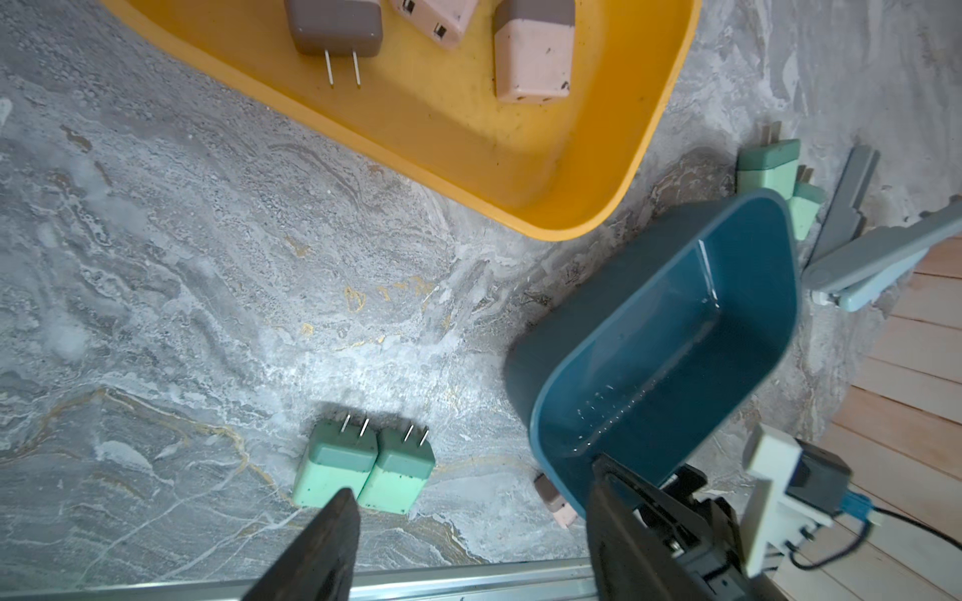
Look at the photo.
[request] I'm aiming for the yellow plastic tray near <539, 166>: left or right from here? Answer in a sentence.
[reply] It's right for the yellow plastic tray.
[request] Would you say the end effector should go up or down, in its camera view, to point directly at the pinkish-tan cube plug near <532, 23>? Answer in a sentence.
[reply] It's up.
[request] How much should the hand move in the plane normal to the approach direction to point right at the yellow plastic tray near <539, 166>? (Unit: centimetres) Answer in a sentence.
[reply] Move the gripper 4.4 cm right and 6.4 cm up.
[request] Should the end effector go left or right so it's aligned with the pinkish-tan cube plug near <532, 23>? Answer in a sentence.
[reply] It's right for the pinkish-tan cube plug near <532, 23>.
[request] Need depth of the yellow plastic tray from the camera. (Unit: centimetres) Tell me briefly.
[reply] Approximately 22.7 cm.
